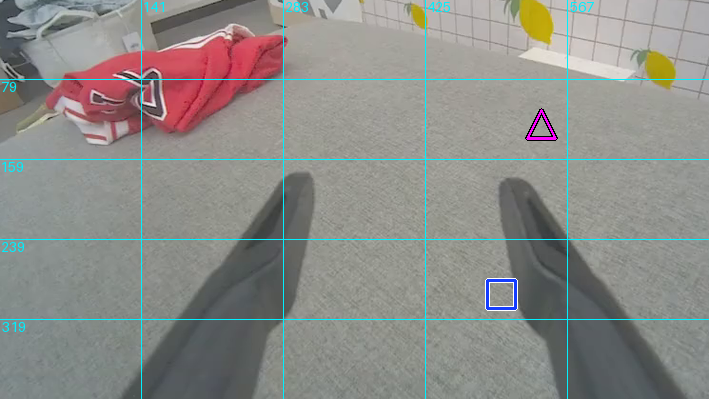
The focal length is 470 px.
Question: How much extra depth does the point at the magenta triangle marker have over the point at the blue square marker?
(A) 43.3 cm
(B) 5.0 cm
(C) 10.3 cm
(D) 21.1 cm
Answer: C

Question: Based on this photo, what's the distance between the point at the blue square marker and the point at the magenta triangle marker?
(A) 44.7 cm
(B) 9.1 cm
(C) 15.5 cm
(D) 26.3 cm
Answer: C

